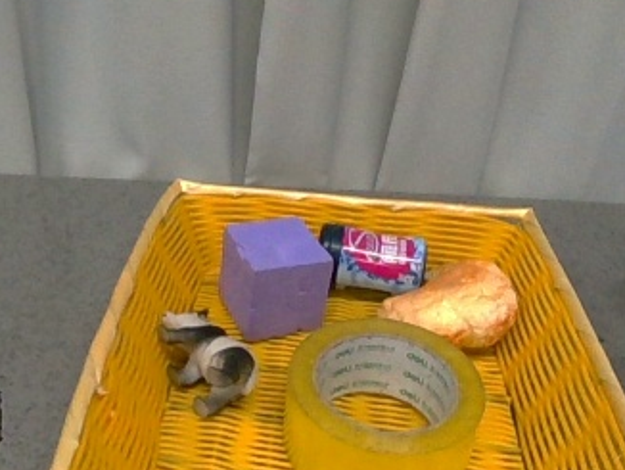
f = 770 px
Seen from the camera, of the roll at pixel (382, 411) and point (447, 41) the further one is point (447, 41).
Seen from the camera, of point (518, 313) and point (127, 187) the further one is point (127, 187).
Seen from the camera, of point (416, 438) and point (428, 284) the further one is point (428, 284).
Seen from the camera, point (382, 426) lies at a depth of 47.2 cm.
From the lens, point (516, 309) is about 52.1 cm away.
From the roll at pixel (382, 411) to point (516, 309) it is 11.6 cm.
Point (518, 313) lies at a distance from point (416, 438) of about 17.4 cm.
The actual distance between point (428, 284) and point (382, 426) is close to 10.8 cm.
